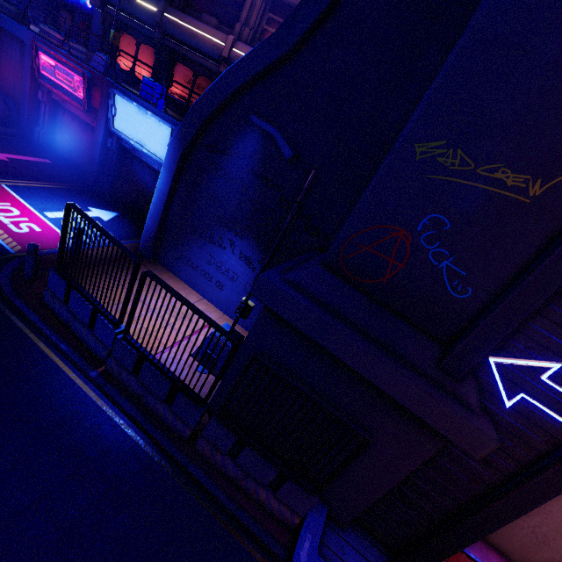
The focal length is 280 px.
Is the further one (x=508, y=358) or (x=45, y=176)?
(x=45, y=176)

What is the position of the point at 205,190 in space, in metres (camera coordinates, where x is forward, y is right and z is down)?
(9.32, -2.52, -3.01)

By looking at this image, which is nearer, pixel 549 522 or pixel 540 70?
pixel 540 70

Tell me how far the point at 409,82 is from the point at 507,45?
130 inches

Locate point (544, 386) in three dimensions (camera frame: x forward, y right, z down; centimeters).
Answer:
(425, 399, 160)

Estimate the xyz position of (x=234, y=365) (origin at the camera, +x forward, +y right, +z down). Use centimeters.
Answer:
(609, -100, 184)

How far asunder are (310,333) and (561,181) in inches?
159

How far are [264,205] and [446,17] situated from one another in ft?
19.1

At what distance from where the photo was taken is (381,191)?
15.0 ft

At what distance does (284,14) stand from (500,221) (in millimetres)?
16805

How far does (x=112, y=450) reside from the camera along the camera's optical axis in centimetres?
539

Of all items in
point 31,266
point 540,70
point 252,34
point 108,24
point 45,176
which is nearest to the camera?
point 540,70

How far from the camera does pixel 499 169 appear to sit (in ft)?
12.8

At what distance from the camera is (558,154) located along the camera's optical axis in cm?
364

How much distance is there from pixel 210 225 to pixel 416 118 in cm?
700

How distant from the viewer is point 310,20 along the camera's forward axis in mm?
6703

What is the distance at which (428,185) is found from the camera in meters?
4.29

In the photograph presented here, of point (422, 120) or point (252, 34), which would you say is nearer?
point (422, 120)

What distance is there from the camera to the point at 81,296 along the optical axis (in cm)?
652

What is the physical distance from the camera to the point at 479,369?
4547 millimetres

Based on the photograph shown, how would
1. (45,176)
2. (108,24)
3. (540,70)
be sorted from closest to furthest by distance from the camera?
(540,70) → (45,176) → (108,24)

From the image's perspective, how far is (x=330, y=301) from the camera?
498 cm

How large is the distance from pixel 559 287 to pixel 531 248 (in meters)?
0.62
